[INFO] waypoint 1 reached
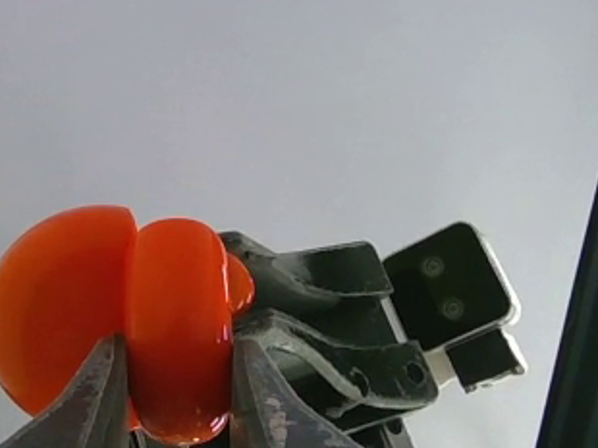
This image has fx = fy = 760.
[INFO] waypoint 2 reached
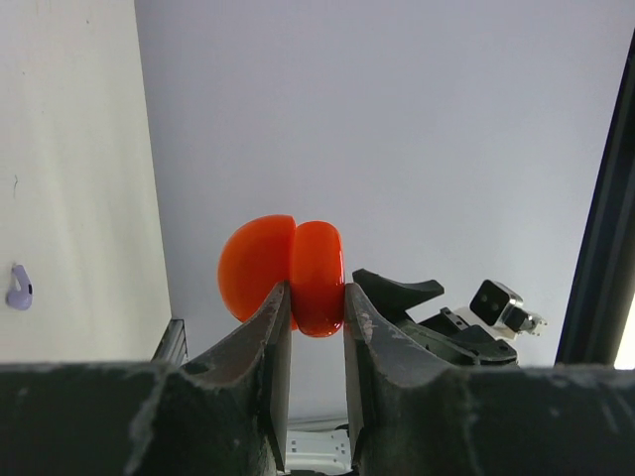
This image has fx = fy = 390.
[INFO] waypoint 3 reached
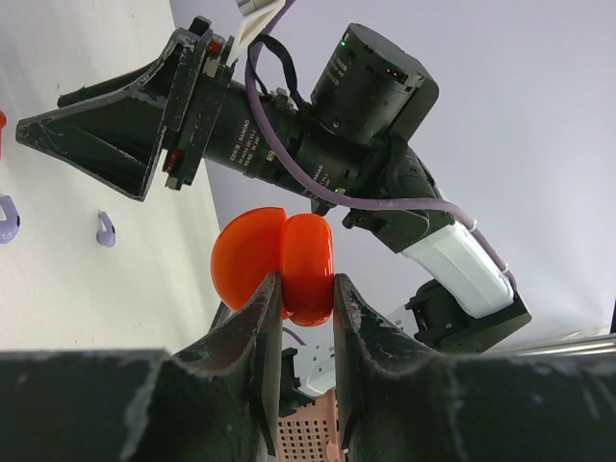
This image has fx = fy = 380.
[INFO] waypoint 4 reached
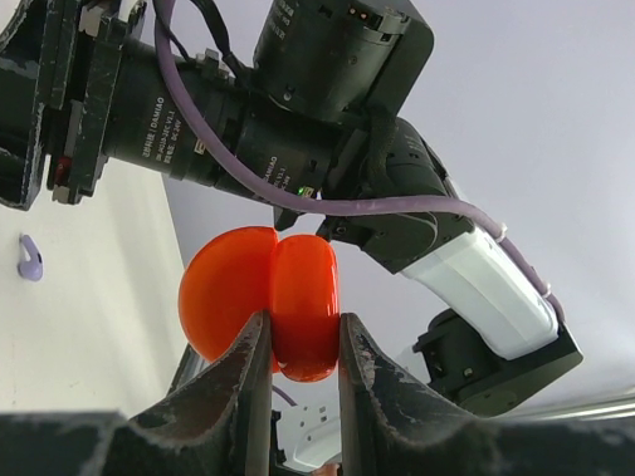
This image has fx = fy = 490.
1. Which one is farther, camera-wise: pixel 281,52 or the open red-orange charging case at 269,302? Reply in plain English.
It's pixel 281,52.
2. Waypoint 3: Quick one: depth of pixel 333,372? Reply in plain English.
Estimated at 7.9 cm.
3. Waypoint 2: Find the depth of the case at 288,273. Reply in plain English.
About 14.9 cm from the camera.
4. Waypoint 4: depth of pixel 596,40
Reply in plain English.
Pixel 596,40 sits about 76.1 cm away.
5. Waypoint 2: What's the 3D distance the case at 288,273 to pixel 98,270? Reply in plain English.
Straight line: 35.7 cm.
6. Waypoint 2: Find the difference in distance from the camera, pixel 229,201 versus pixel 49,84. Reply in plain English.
Something like 40.8 cm.
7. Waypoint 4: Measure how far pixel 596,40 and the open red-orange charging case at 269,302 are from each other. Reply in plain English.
~82.9 cm
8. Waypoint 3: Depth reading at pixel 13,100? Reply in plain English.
The depth is 25.5 cm.
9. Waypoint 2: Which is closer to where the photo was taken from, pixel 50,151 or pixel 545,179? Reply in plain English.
Pixel 50,151, it seems.
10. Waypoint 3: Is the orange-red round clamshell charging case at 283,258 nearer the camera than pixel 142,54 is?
yes
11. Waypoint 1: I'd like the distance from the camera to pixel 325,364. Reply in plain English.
20.4 cm from the camera.
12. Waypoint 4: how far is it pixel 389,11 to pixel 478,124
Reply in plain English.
Approximately 63.2 cm.
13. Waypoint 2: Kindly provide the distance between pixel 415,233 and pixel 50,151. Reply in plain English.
Straight line: 65.0 cm.
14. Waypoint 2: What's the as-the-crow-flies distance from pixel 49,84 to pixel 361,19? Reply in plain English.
I'd say 52.4 cm.
